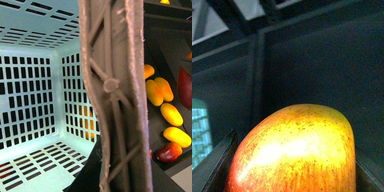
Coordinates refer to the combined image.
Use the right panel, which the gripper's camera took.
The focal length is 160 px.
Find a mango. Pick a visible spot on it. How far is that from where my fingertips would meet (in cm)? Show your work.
Where the fingertips would meet: pixel (278, 133), depth: about 10.0 cm
Mango: pixel (298, 148), depth: about 6.0 cm
Forward = object depth - fingertip depth = 6.0 - 10.0 = -4.0 cm
Right of the fingertips: about 0.4 cm
Down from the fingertips: about -0.3 cm
Total distance = sqrt(forward^2 + right^2 + down^2) = sqrt((-4.0)^2 + 0.4^2 + (-0.3)^2) = 4.0 cm
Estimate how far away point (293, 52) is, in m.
0.553
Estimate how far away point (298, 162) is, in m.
0.059
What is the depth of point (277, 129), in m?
0.066
